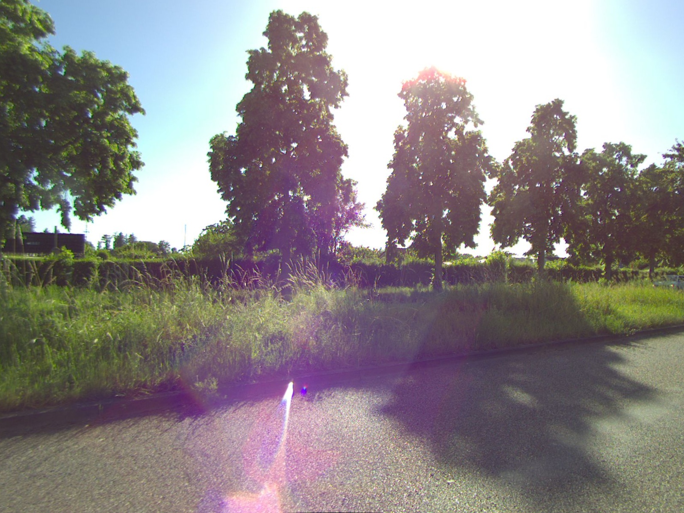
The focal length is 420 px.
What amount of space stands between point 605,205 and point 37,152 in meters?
47.7

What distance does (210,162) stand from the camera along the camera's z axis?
72.1ft

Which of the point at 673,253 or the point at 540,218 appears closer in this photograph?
the point at 540,218

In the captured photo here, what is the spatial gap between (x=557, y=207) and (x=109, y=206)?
33.9 m

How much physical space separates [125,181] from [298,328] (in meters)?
16.1

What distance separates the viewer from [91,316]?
535cm

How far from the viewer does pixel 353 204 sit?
31.1 meters

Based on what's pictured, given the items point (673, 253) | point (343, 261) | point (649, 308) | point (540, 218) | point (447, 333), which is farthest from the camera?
point (673, 253)

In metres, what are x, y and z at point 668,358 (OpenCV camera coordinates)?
(5.44, 1.63, 7.04)

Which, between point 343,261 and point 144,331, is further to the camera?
point 343,261

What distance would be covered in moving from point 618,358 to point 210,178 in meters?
19.7

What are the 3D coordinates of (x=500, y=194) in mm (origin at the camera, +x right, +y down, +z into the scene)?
(14422, -5431, 38412)

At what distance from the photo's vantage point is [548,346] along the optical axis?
7634mm

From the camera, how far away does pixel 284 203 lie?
72.2ft

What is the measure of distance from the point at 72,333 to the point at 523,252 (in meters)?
36.9

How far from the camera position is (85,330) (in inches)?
201

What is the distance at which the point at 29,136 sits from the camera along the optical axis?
15.5 m

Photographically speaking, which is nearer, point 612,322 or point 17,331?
point 17,331

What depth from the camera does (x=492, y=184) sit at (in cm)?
3886

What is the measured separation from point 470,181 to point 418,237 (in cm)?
487

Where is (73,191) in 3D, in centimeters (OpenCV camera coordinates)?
(-1183, -274, 1847)

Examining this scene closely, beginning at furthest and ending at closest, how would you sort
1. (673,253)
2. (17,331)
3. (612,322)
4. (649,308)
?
1. (673,253)
2. (649,308)
3. (612,322)
4. (17,331)

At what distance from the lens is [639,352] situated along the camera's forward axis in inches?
292
